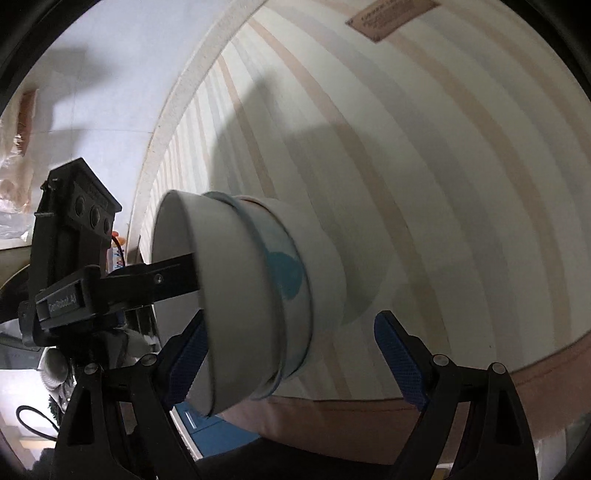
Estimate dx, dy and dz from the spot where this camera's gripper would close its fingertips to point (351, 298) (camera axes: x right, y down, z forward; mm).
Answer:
(36, -5, 14)

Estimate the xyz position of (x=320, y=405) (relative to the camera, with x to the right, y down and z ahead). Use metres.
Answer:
(0.023, 0.135, 0.165)

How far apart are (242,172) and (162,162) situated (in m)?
0.332

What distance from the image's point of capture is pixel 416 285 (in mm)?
112

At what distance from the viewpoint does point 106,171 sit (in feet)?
1.190

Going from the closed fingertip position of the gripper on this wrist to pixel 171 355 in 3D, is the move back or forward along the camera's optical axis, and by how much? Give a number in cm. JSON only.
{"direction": "back", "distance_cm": 5.9}

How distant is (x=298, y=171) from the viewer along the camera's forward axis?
164 mm

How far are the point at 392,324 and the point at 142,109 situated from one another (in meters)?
0.459

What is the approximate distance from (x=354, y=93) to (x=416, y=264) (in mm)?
118

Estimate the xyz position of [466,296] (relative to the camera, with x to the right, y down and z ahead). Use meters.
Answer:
(0.090, 0.024, 0.092)

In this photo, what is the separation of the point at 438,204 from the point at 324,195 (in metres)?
0.076

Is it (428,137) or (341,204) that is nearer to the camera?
(428,137)

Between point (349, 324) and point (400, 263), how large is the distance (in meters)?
0.055

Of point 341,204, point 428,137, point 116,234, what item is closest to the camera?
point 428,137

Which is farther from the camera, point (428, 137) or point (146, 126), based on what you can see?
point (146, 126)

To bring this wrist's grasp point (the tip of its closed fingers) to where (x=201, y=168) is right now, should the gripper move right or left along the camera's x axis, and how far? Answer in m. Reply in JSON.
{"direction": "left", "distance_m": 0.124}

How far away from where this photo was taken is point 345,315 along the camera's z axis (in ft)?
0.481

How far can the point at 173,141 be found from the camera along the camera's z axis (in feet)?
1.187

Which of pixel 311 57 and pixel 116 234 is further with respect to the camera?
pixel 116 234

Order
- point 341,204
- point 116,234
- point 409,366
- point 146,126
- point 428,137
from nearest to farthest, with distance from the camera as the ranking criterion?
point 409,366 → point 428,137 → point 341,204 → point 146,126 → point 116,234

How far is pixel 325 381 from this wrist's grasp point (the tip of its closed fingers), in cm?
7.9

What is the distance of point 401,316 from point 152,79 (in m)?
0.439

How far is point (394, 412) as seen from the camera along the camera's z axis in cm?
12.0

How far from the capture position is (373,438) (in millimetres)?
126

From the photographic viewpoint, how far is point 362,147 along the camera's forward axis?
127 millimetres

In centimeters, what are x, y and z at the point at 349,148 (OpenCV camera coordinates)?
(3.6, -6.6, 13.4)

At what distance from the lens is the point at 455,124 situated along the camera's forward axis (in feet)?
0.284
